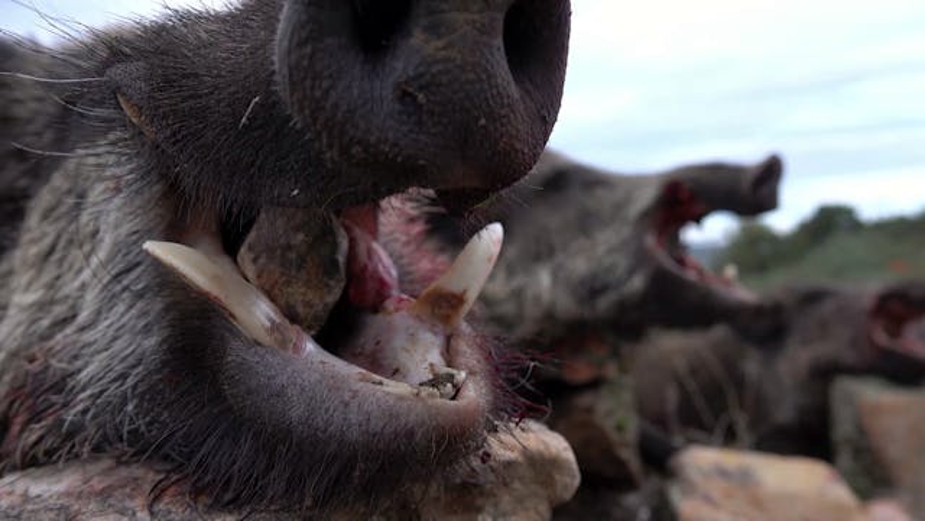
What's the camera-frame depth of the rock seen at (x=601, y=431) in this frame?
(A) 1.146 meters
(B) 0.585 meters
A
